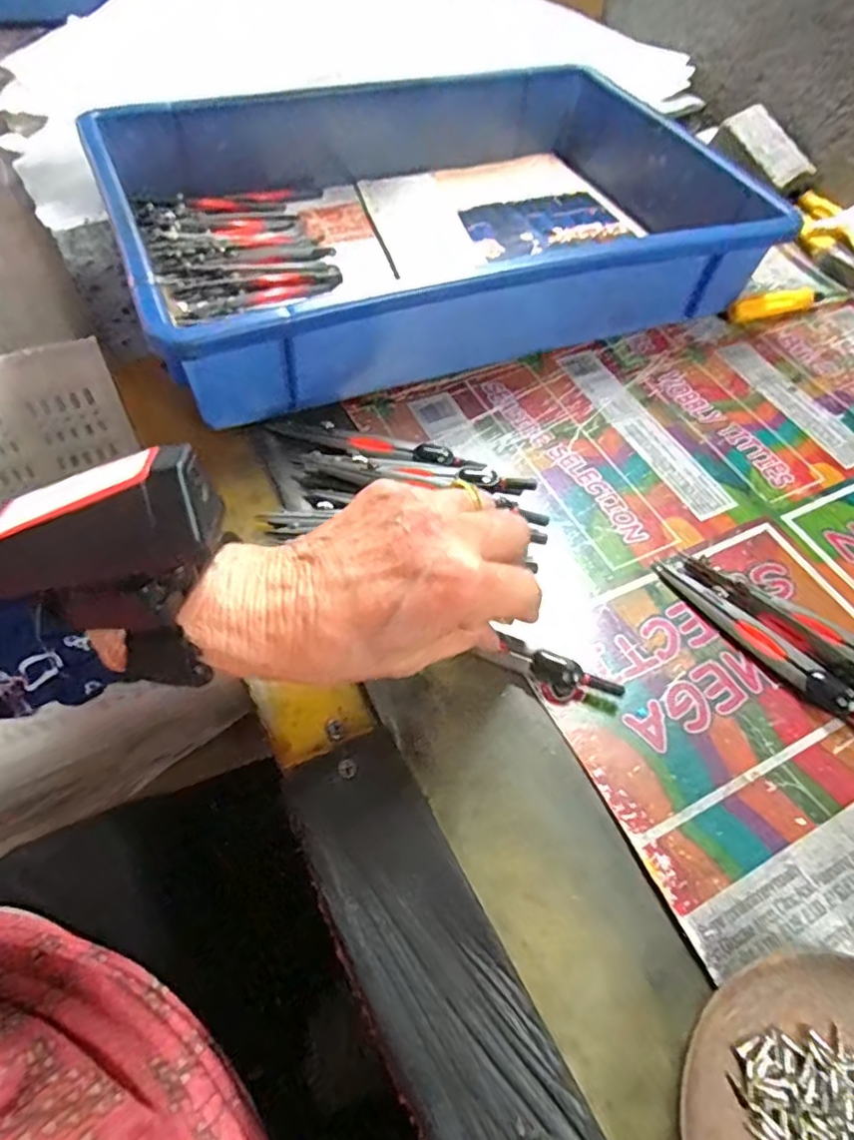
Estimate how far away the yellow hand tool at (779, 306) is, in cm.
48.3
